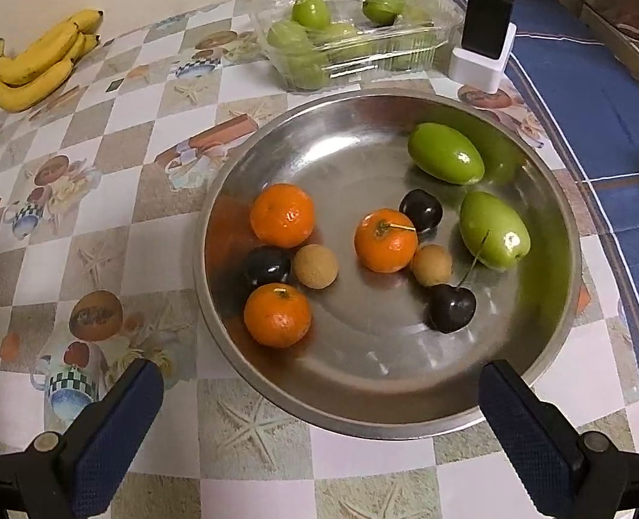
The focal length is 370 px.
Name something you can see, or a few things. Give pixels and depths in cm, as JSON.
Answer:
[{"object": "checked tablecloth", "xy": [150, 178], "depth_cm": 29.1}, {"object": "steel bowl", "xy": [556, 276], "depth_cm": 19.2}]

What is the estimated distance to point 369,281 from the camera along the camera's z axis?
0.750ft

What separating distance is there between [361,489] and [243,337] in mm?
106

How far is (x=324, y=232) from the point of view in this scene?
0.247 m

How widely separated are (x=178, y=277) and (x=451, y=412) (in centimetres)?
19.2

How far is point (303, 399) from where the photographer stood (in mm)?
173

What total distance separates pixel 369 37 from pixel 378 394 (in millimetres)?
279

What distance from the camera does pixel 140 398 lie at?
8.9cm

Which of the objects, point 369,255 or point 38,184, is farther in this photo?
point 38,184

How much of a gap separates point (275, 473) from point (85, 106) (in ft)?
1.447

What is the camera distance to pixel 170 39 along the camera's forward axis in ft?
1.321

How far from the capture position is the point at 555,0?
396 millimetres

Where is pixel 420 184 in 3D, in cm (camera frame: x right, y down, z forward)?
(7.2, -5.4, 25.6)

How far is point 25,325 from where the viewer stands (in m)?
0.242

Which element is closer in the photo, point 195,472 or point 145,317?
point 195,472

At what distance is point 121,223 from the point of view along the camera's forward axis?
0.900 feet

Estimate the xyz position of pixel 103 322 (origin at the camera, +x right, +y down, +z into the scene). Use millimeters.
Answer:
(-157, 46, 237)

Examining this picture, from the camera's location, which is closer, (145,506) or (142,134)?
(145,506)
